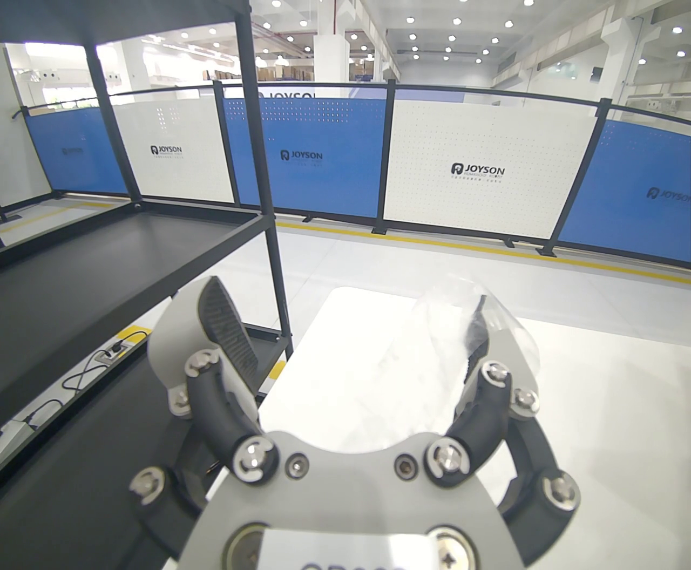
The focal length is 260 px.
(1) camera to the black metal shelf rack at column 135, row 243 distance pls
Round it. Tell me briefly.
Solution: Roughly 45 centimeters.
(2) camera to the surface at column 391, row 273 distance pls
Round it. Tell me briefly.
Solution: Roughly 183 centimeters.
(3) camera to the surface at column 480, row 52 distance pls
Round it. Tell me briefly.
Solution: Roughly 417 centimeters.
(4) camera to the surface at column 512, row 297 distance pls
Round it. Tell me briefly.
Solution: Roughly 163 centimeters.
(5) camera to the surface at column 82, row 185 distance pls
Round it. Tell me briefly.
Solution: Roughly 288 centimeters.
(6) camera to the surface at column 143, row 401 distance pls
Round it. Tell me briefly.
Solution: Roughly 55 centimeters.
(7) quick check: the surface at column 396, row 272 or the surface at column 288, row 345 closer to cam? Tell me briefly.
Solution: The surface at column 288, row 345 sits closer.
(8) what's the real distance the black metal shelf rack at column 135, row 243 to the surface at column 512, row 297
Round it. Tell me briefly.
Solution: The distance is about 185 centimeters.
